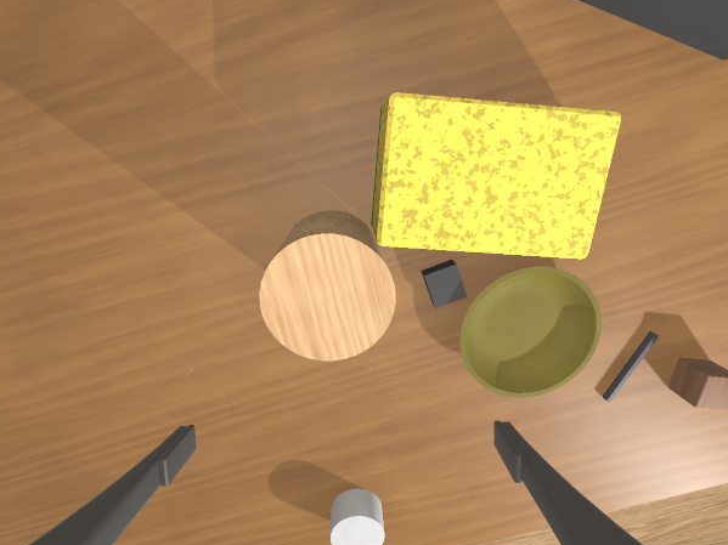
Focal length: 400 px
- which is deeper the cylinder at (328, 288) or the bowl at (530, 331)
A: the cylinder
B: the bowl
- B: the bowl
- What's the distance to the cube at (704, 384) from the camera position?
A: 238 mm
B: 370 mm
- A: 238 mm
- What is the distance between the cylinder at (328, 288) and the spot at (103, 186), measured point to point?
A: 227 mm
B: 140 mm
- B: 140 mm
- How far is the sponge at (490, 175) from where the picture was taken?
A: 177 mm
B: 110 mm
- A: 177 mm
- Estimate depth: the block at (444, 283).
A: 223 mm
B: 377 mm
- A: 223 mm
